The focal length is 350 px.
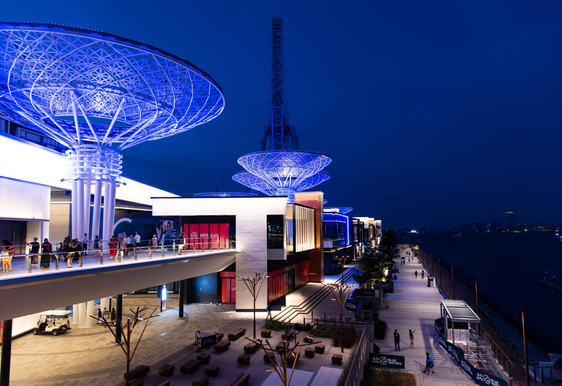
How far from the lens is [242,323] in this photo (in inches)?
1031

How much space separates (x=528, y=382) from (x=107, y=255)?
22.4 meters

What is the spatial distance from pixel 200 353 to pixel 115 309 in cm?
1026

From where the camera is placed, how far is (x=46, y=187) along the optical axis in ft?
80.0

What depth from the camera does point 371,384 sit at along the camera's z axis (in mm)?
18766

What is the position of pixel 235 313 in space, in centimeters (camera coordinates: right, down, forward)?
(-375, 1006, 2916)

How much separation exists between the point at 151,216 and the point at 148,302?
17.3m

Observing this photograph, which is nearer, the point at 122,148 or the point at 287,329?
the point at 287,329

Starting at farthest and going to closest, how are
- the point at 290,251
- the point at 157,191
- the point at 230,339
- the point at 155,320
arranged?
the point at 157,191 > the point at 290,251 > the point at 155,320 > the point at 230,339

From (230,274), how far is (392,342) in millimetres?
14697

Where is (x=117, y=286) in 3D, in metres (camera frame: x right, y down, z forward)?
(-7.94, 4.55, 17.02)

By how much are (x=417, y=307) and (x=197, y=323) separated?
22845 millimetres

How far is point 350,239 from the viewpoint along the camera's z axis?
74062mm

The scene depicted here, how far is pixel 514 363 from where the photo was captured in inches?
918

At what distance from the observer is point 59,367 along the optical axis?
17.2 meters

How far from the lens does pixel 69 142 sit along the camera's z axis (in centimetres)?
2559

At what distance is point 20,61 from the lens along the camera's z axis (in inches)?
742

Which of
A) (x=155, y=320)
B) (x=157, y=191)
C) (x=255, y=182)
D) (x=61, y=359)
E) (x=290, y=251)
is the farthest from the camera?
(x=255, y=182)

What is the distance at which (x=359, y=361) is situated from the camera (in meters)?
18.3

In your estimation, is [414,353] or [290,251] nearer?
[414,353]

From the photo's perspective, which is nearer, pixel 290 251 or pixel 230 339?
pixel 230 339

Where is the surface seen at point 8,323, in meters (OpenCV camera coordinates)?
(-11.30, 5.39, 14.50)

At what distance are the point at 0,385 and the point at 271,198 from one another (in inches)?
827
